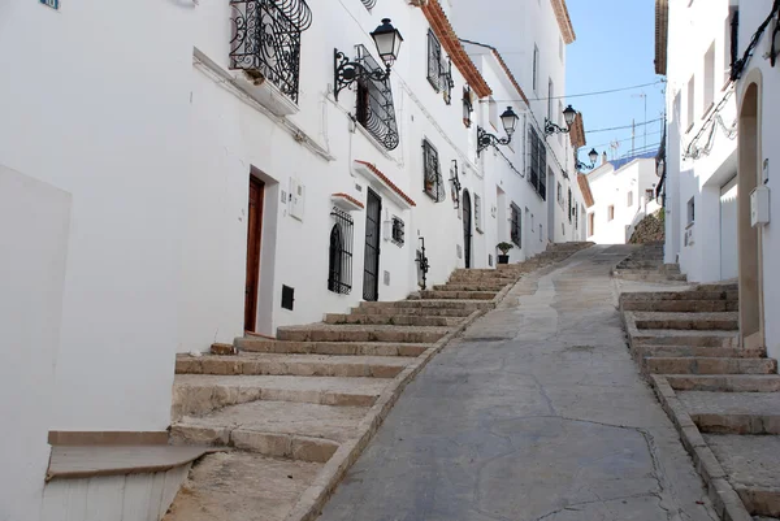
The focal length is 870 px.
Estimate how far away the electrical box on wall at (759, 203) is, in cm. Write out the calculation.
Edges: (759, 185), (760, 226)
Actual span ~ 36.8 cm
Apparent span = sqrt((760 - 759)**2 + (226 - 185)**2) = 41 px
Depth = focal length * actual span / apparent span = 870 * 36.8 / 41 = 780.9 cm
